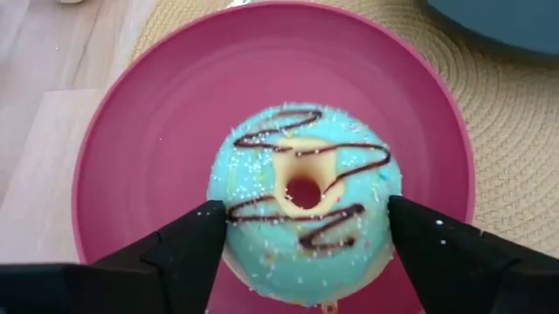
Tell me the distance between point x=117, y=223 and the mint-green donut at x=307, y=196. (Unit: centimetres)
approximately 10.4 centimetres
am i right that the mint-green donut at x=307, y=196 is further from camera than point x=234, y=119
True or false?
false
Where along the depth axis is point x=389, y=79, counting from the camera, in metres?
approximately 0.156 metres
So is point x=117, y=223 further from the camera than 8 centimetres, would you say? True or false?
true
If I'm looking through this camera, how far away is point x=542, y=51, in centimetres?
approximately 13.9 centimetres
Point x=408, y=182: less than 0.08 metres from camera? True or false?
false
